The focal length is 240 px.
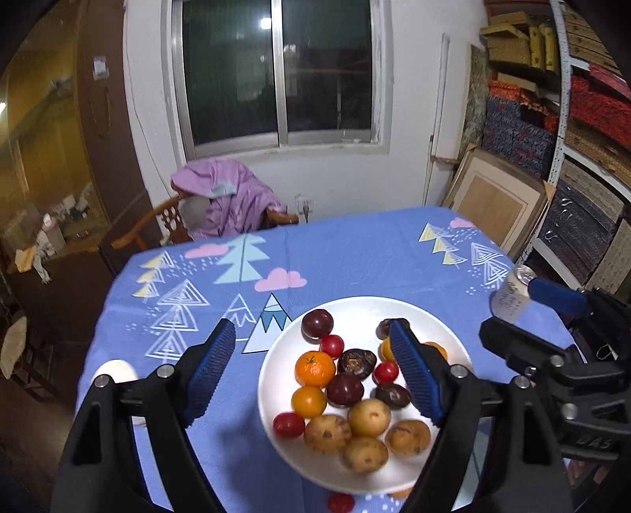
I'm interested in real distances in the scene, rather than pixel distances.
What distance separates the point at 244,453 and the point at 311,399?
0.11 metres

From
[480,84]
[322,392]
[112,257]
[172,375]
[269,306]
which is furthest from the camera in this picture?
[480,84]

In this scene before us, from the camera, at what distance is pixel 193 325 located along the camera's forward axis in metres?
0.34

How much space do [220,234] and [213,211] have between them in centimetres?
11.1

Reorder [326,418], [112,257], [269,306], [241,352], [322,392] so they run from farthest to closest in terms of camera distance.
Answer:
[112,257] > [269,306] > [241,352] > [322,392] > [326,418]

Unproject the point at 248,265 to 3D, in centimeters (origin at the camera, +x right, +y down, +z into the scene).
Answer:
(-11.7, 1.0, 44.0)

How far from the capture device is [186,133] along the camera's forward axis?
1083mm

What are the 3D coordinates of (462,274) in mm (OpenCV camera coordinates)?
(293, 28, 406)

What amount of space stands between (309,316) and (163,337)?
241mm

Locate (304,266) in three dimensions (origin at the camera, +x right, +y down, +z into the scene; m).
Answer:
(-0.013, 0.011, 0.437)

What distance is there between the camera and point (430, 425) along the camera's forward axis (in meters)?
0.21

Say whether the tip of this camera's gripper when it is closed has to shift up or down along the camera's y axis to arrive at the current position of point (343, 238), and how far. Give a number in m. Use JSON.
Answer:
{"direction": "up", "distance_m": 0.078}

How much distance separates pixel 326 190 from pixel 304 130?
374 millimetres

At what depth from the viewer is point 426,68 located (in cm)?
91.8

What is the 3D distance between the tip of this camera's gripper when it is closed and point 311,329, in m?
0.16

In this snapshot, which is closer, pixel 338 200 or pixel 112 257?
pixel 112 257

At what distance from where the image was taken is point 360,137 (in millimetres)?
1279

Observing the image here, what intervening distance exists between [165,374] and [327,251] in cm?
40.7

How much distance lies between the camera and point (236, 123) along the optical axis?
1141mm

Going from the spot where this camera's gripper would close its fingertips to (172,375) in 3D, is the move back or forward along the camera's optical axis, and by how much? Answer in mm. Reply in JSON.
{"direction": "back", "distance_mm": 59}

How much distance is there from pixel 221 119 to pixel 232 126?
0.237 feet

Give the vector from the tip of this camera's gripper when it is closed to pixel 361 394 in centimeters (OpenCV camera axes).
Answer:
(5.3, 10.7, 9.4)

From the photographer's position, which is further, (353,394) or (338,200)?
(338,200)

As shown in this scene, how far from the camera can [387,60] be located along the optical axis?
94.0 cm

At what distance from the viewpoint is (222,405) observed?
9.66 inches

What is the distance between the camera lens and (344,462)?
17.2 centimetres

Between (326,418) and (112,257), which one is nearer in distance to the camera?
(326,418)
